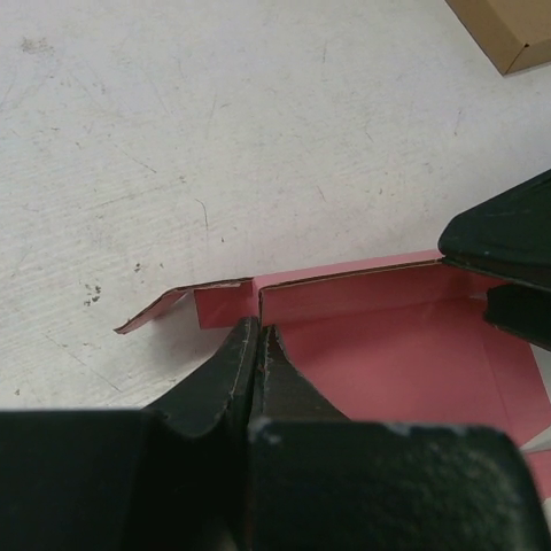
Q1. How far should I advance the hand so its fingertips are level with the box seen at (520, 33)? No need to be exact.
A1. 23 cm

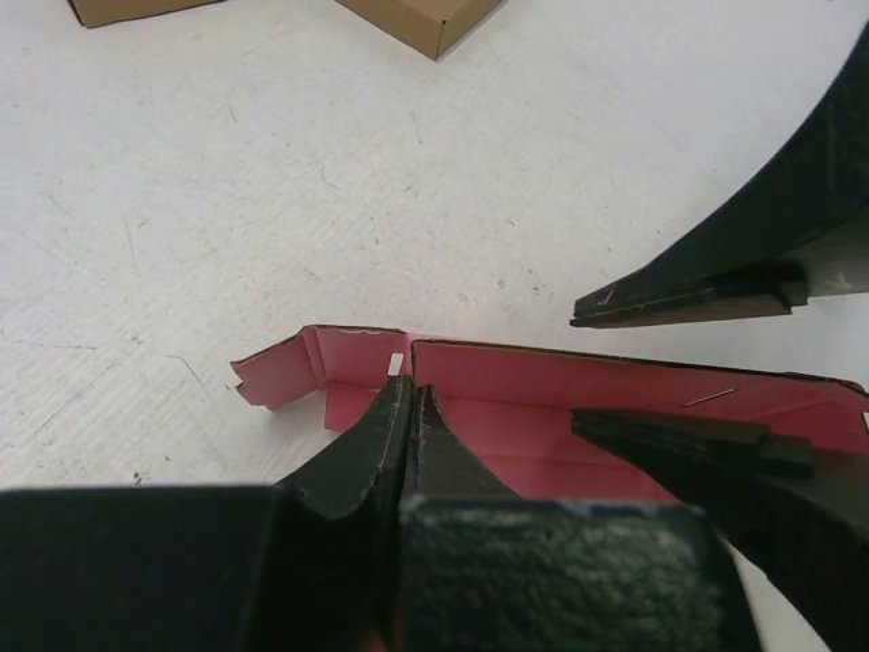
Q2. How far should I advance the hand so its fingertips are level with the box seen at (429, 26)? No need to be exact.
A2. 25 cm

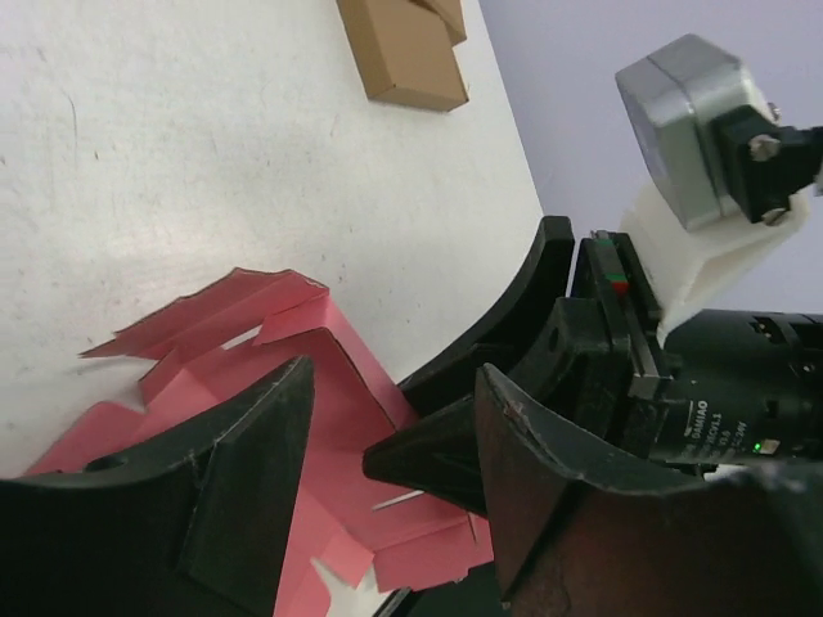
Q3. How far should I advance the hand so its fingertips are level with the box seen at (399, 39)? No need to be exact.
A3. 35 cm

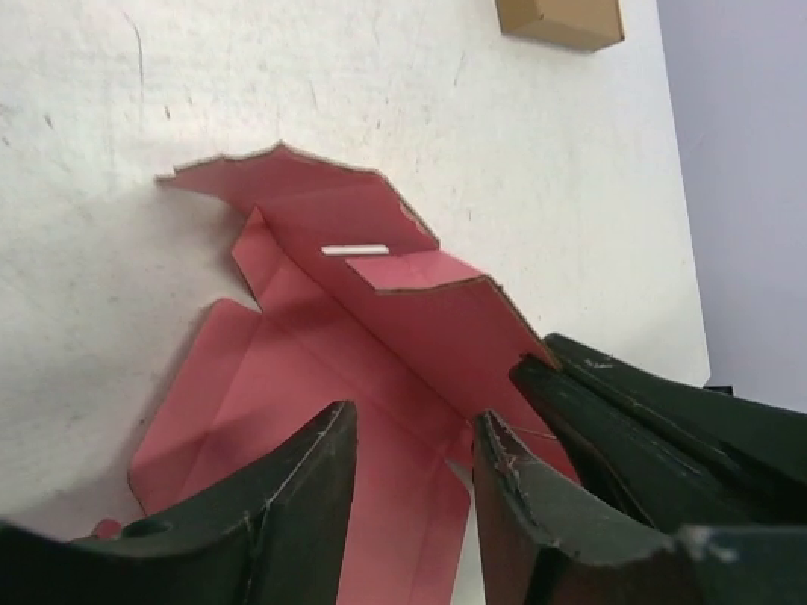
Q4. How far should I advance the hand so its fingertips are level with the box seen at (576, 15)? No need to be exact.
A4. 31 cm

